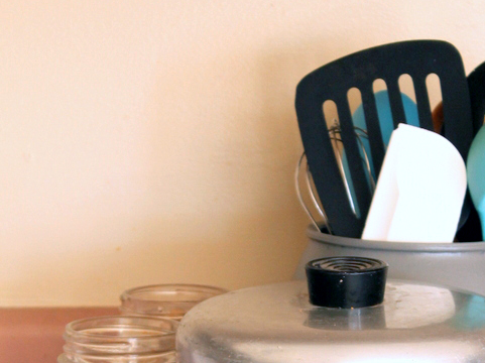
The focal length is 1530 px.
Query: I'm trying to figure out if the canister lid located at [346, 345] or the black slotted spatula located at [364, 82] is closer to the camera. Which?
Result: The canister lid, by the look of it.
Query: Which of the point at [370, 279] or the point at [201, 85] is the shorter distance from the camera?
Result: The point at [370, 279], it seems.
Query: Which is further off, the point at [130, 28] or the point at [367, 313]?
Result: The point at [130, 28] sits farther back.
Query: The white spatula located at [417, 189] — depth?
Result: Around 85.9 centimeters.
